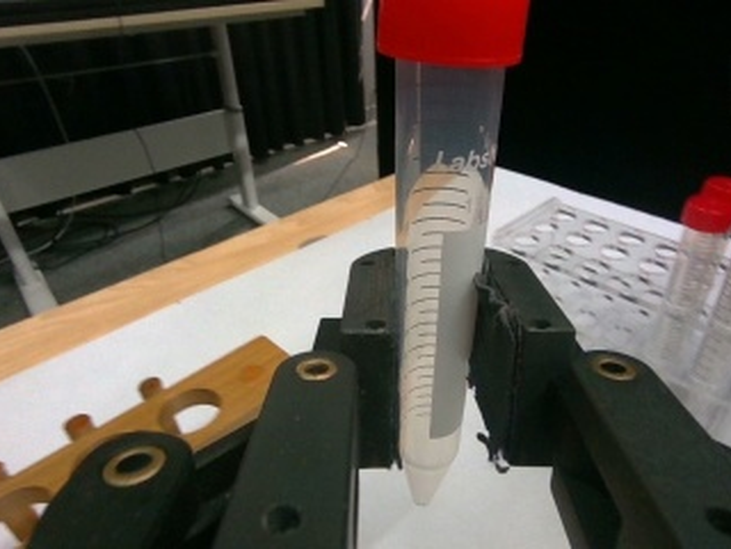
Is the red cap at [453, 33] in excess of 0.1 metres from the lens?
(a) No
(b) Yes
a
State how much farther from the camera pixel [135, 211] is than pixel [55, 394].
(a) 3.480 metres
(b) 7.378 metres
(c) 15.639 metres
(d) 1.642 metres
d
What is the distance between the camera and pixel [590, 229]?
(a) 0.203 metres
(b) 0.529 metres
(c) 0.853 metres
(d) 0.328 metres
d
